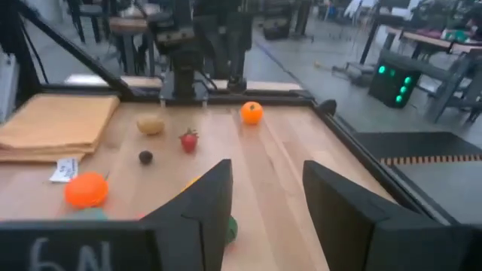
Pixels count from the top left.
Is the gripper to the left of the red fruit in the image?
[a] No [b] Yes
Answer: [a] No
Quick check: fingertips to the red fruit, along the approach axis, how far?
[a] 13.4 inches [b] 21.3 inches
Answer: [a] 13.4 inches
